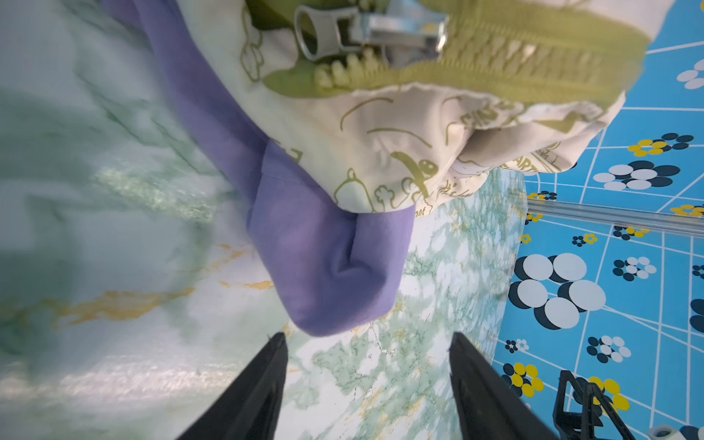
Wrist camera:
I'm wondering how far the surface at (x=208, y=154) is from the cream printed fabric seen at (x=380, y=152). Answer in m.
Roughly 0.076 meters.
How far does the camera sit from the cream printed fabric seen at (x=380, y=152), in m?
Roughly 0.080 meters.
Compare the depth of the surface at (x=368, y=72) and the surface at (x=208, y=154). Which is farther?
The surface at (x=208, y=154).
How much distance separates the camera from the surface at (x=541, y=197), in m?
Roughly 0.805 meters.
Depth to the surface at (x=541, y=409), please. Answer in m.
Roughly 0.642 meters.
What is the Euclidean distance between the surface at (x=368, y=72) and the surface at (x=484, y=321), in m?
Roughly 0.620 meters.
